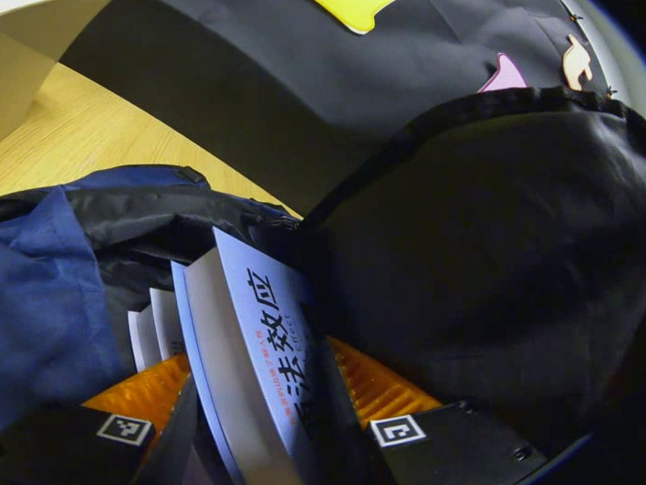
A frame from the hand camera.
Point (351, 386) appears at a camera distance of 101 millimetres.
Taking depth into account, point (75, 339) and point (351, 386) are 143 millimetres apart.
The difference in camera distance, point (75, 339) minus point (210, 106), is -260 millimetres.
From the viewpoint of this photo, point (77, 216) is 125 millimetres away.
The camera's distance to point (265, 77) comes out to 353 millimetres.
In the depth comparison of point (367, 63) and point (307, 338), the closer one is point (307, 338).
